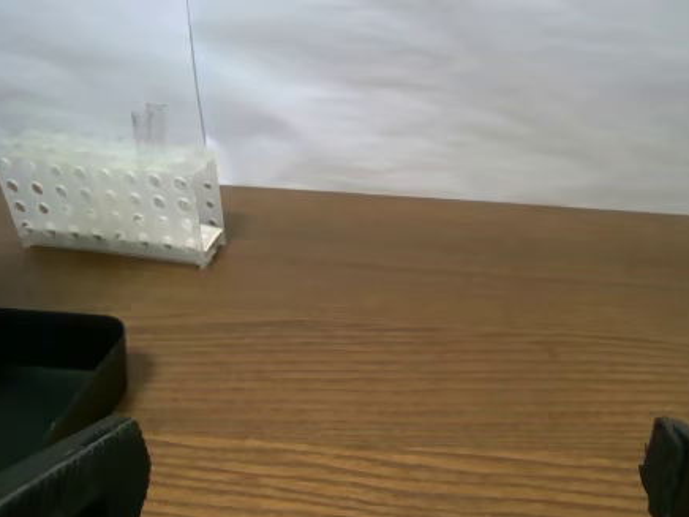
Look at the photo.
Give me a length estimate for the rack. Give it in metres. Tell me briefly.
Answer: The true length of the rack, not its pixel size, is 0.186 m.
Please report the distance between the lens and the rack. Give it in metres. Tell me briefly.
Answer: Measured from the camera, the rack is 0.441 m away.
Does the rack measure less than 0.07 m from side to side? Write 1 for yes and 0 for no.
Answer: 0
